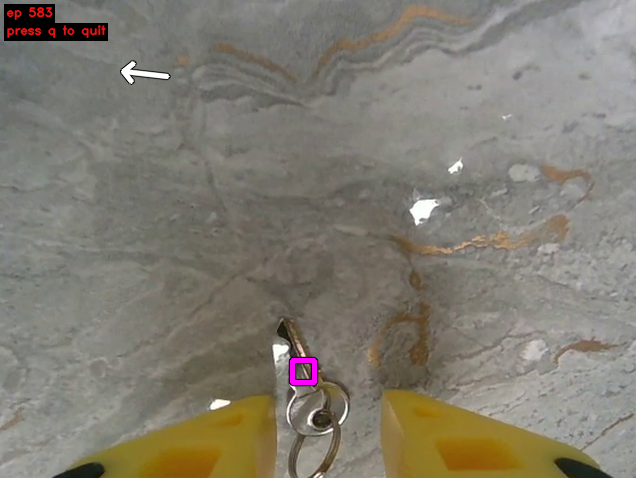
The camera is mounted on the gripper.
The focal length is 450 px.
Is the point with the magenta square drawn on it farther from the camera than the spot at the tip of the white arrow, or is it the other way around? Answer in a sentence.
Comparing the spot at the tip of the white arrow and the point with the magenta square drawn on it, the more distant object is the point with the magenta square drawn on it.
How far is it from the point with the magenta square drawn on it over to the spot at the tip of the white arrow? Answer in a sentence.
The spot at the tip of the white arrow lies at a distance from the point with the magenta square drawn on it of about 6.6 cm.
